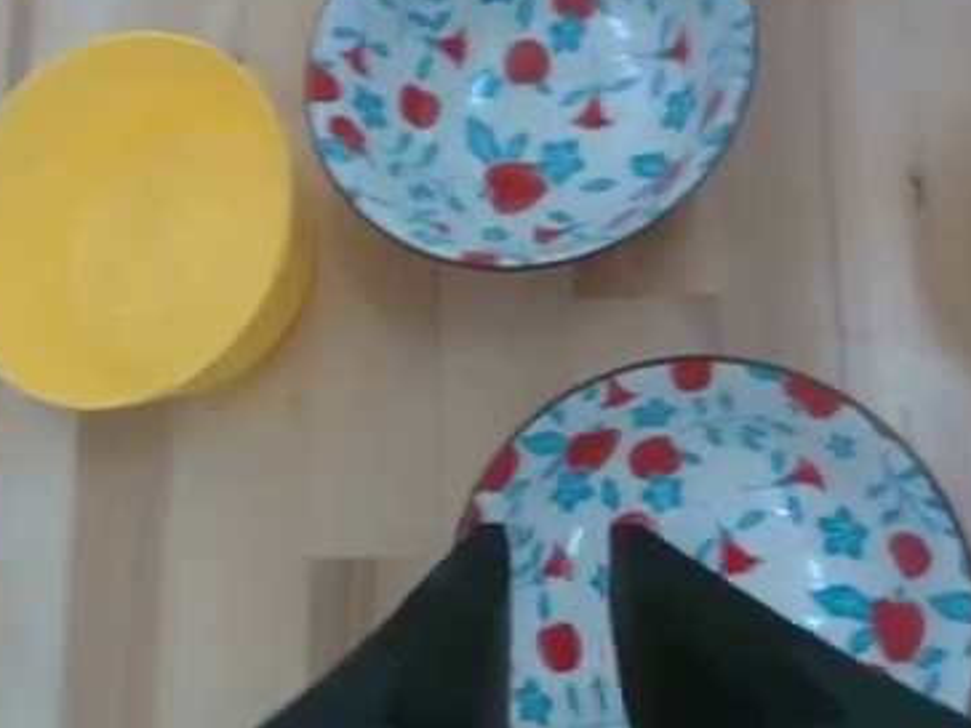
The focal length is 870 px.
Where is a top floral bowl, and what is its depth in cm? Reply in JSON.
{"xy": [534, 49], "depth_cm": 27.4}
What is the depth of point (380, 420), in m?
0.28
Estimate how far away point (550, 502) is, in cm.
23.4
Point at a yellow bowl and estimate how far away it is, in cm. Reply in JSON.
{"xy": [132, 254], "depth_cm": 30.7}
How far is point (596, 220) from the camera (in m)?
0.26
